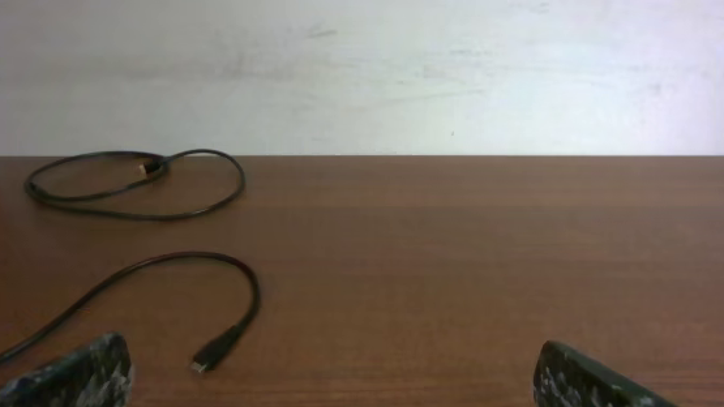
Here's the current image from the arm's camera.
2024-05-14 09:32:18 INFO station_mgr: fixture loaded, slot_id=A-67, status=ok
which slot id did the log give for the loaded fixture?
Slot A-67
Can you measure the white wall seen at (354, 52) to the surface at (385, 101), in millimeters? Just the number.
77
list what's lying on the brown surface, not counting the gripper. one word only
Cable
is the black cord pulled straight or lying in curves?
It's lying loosely in curves.
How far does the surface at (470, 16) lie from the point of view of this shot, in millimeters? Just the number.
541
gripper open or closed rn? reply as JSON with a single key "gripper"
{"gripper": "open"}
quick check: the surface at (153, 9) or the small plug seen at (213, 356) closer to cam?
small plug seen at (213, 356)
